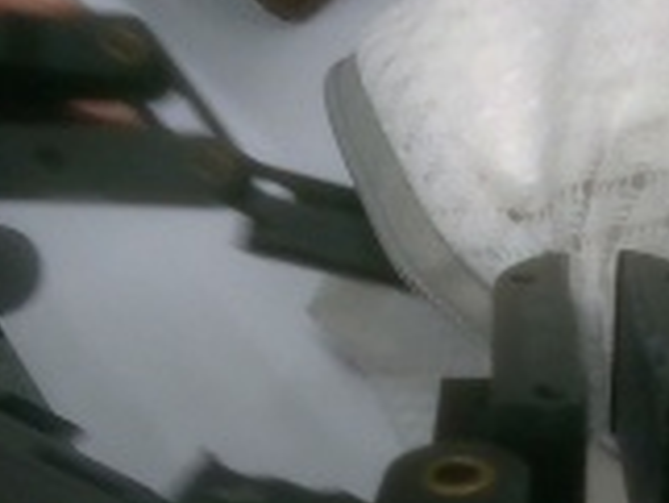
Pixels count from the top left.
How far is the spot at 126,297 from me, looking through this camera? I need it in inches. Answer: Maybe 13.0 inches.
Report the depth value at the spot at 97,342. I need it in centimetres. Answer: I'd say 32.6 centimetres.
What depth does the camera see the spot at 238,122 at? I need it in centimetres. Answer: 34.4 centimetres or so.
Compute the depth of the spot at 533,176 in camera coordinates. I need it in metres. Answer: 0.116 metres, roughly.
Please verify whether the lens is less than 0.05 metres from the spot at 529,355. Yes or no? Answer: No.
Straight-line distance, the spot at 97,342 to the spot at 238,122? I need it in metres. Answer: Close to 0.092 metres.
